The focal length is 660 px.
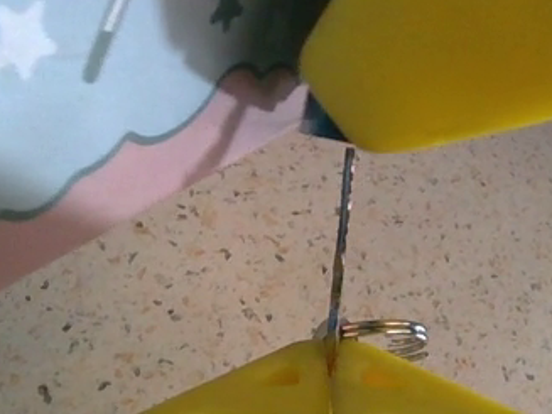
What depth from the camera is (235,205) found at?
19.8 centimetres

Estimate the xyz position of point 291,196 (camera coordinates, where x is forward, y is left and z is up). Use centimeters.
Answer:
(21.0, -0.5, 0.4)

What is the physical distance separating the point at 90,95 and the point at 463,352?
0.592 ft

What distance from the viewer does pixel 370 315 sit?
204mm

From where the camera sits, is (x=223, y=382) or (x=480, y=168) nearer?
(x=223, y=382)

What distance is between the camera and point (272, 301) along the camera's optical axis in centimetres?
19.0

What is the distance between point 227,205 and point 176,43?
0.126 metres

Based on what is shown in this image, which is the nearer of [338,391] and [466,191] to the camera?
[338,391]

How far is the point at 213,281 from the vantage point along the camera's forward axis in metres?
0.184

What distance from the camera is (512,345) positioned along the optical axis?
0.228m

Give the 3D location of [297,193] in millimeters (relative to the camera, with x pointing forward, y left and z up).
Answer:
(212, -7, 5)

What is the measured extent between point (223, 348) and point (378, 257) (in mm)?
65

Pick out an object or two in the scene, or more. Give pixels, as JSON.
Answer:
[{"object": "key", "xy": [341, 242]}]

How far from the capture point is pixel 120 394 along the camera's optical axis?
0.523 feet

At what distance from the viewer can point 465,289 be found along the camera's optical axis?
229mm

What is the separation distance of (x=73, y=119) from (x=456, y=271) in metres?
0.189

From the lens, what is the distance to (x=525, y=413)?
0.217 metres

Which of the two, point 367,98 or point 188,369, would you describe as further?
point 188,369
